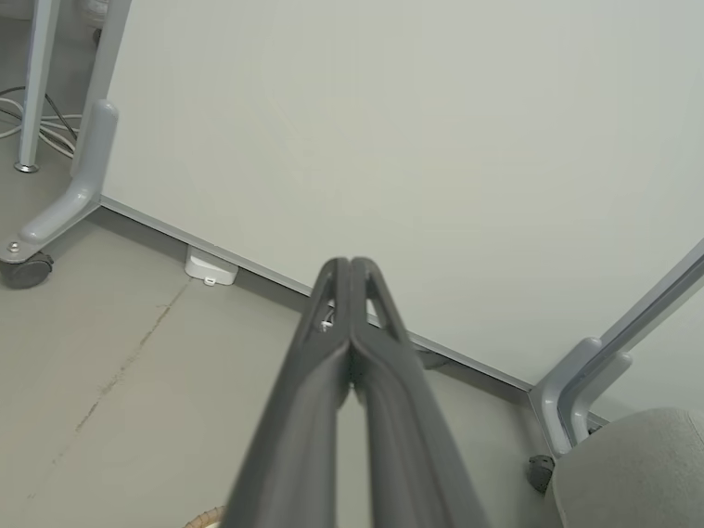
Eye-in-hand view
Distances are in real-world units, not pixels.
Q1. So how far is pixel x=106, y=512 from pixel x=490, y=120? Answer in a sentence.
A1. I'd say 695 millimetres.

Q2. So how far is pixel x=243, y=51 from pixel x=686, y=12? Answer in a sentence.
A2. I'd say 604 millimetres.

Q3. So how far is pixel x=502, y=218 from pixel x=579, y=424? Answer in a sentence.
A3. I'd say 489 millimetres.

